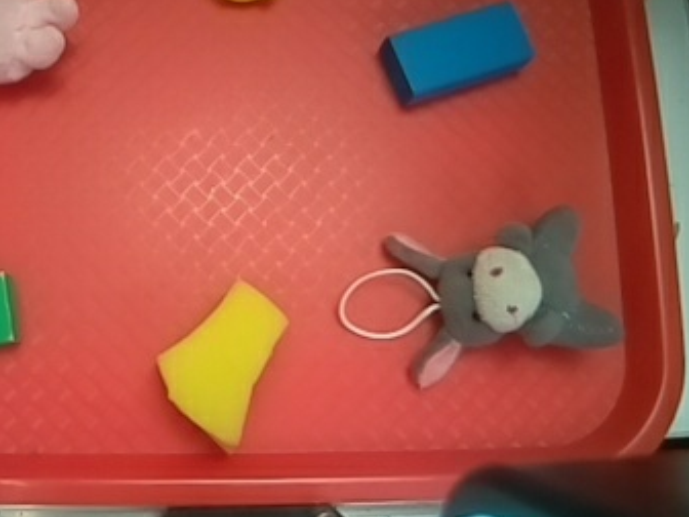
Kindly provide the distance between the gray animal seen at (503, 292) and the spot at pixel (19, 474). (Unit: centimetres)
20.5 cm
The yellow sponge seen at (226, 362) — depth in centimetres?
25.5 cm
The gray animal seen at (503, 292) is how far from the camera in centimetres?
27.9 cm
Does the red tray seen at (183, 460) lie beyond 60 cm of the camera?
no
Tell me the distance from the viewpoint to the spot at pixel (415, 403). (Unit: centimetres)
29.9 cm
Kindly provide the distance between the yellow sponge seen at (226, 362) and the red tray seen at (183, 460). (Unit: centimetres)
5.1 cm
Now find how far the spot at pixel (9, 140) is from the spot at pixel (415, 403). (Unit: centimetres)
20.9 cm
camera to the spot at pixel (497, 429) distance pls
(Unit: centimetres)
30.6 cm
